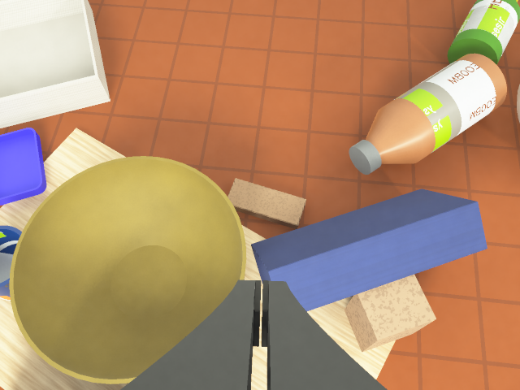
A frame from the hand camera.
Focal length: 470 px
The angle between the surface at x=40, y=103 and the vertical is 0 degrees.
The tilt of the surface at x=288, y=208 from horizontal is 0 degrees.
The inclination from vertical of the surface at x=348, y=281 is 55 degrees.
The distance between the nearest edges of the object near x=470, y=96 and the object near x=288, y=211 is 5.7 cm.
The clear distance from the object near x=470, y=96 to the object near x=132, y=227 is 13.0 cm.
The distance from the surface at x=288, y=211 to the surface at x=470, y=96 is 19.7 cm.
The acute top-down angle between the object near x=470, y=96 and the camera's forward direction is 57 degrees.
